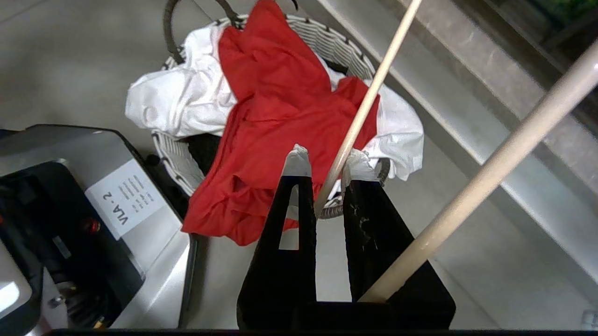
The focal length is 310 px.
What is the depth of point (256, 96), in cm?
39.8
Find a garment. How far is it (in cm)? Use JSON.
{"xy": [181, 101], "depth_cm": 45.3}
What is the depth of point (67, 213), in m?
0.505
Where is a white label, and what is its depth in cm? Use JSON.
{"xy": [125, 199], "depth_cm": 50.9}
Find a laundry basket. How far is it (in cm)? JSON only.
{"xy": [331, 45], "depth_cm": 53.1}
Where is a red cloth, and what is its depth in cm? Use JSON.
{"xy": [289, 112], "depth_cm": 40.1}
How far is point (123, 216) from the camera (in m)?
0.503
